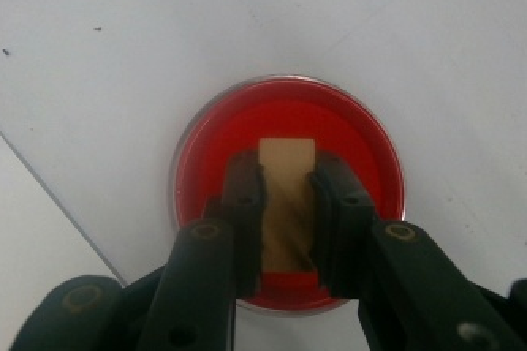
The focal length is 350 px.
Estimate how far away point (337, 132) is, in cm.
11.8
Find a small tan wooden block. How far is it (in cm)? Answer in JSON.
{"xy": [285, 154], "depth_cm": 9.2}
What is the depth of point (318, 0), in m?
0.138
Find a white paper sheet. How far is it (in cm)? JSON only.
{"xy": [3, 247], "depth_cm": 11.4}
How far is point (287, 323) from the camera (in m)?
0.120
